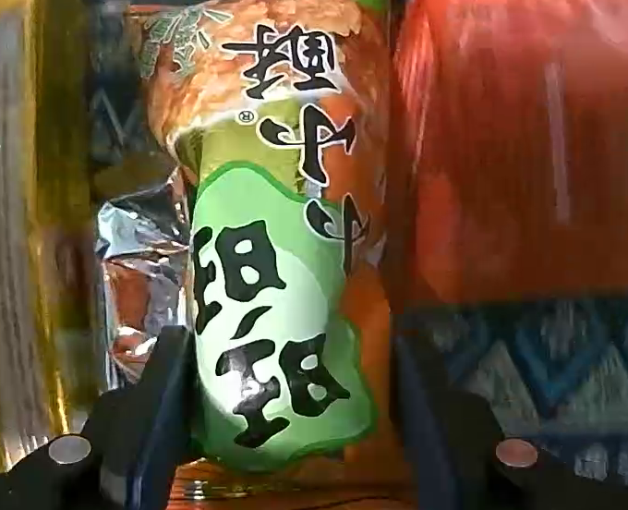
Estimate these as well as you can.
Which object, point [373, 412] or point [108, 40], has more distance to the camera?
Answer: Point [108, 40]
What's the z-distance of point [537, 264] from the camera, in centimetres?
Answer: About 12.4 cm
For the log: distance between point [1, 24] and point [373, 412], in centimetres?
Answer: About 15.5 cm
